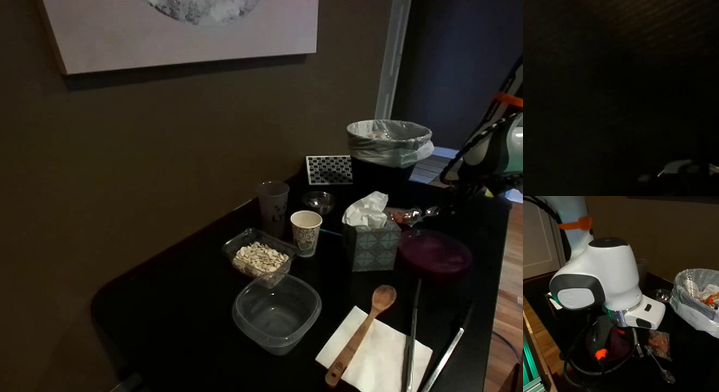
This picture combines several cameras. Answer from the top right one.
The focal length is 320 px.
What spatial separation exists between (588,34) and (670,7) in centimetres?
6.4

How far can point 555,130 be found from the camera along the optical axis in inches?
11.90

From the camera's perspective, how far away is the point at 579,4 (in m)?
0.235

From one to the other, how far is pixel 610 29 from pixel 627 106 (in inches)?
2.54

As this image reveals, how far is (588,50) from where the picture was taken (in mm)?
251

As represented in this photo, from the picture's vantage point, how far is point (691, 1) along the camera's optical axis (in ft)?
0.690

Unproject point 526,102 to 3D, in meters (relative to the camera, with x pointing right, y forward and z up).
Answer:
(-0.078, 0.294, -0.004)

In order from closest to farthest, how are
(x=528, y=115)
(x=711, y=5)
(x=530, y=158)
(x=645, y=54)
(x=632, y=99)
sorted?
(x=711, y=5) → (x=645, y=54) → (x=632, y=99) → (x=528, y=115) → (x=530, y=158)

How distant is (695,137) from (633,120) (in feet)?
0.178

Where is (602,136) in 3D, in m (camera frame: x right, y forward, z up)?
(-0.016, 0.290, -0.035)

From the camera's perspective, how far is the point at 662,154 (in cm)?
28.2

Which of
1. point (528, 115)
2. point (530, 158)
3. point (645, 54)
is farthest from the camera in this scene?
point (530, 158)

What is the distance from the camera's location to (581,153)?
1.012 feet

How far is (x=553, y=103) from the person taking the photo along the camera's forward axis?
28.7 cm

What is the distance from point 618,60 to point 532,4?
2.70 inches

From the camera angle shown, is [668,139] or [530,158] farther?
[530,158]

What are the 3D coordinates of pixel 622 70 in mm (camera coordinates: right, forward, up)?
(2, 251, 21)

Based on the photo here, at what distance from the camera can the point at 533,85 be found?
0.283m

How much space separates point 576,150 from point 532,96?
6.2 cm

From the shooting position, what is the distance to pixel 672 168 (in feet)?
0.878

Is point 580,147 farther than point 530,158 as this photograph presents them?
No
